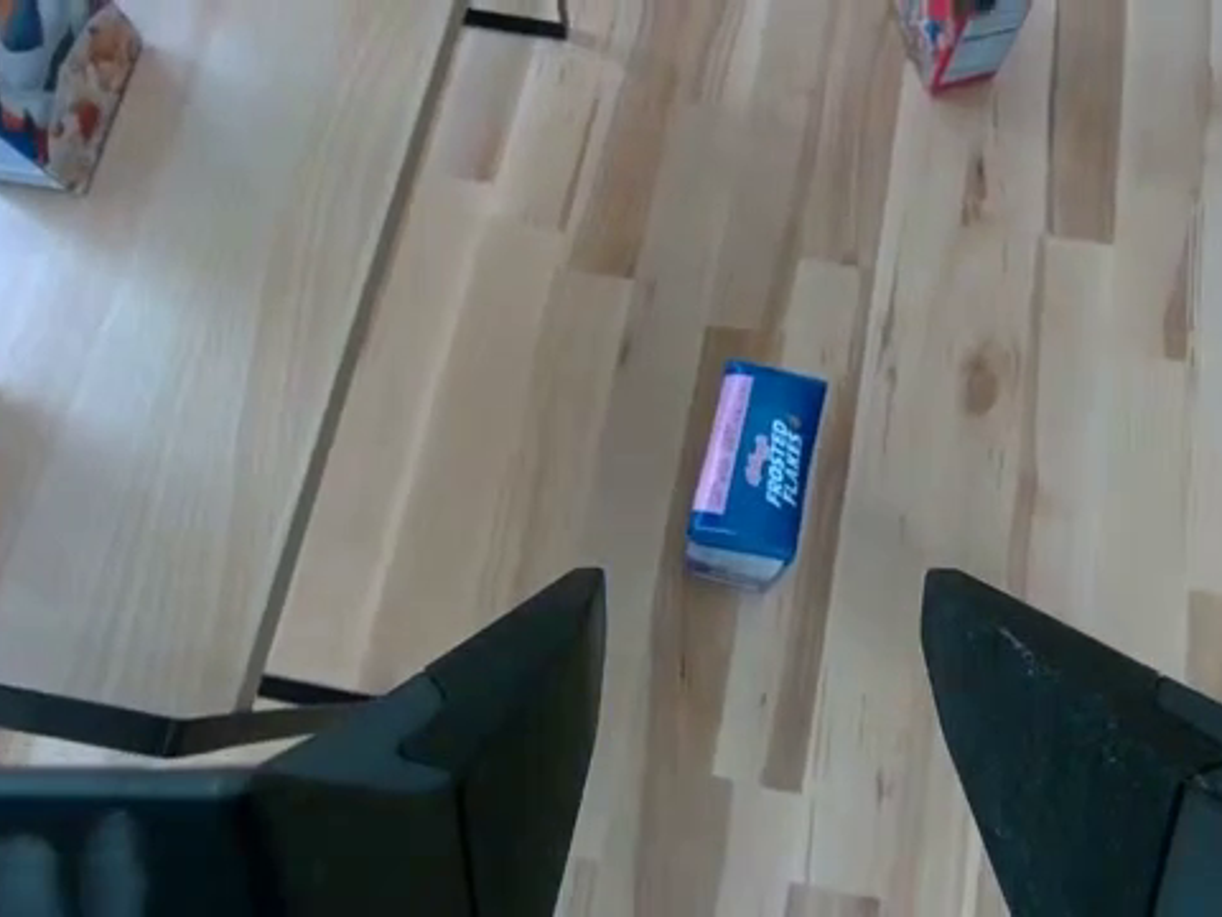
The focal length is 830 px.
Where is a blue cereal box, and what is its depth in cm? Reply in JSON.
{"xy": [742, 533], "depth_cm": 30.1}
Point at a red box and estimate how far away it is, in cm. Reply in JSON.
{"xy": [963, 42], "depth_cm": 45.4}
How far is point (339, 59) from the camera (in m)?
0.321
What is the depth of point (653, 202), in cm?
47.3
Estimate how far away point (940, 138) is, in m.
0.487
